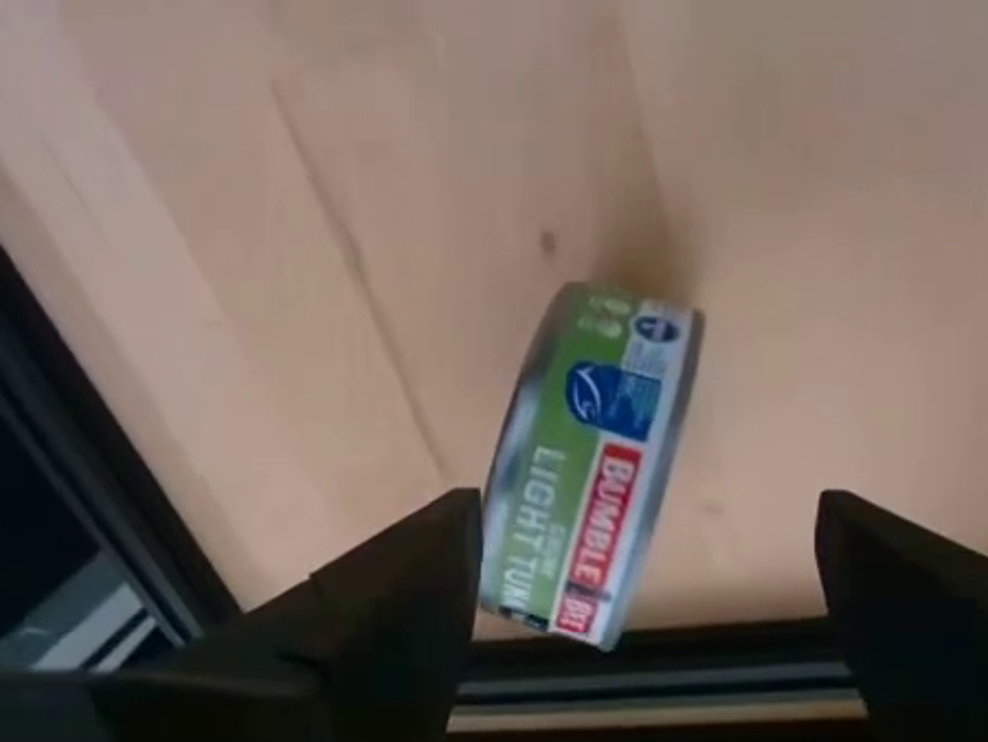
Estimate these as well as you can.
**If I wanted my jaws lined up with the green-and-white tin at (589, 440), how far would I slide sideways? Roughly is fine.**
1 cm to the left

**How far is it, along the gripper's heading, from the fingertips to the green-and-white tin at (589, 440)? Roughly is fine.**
Approximately 4 cm

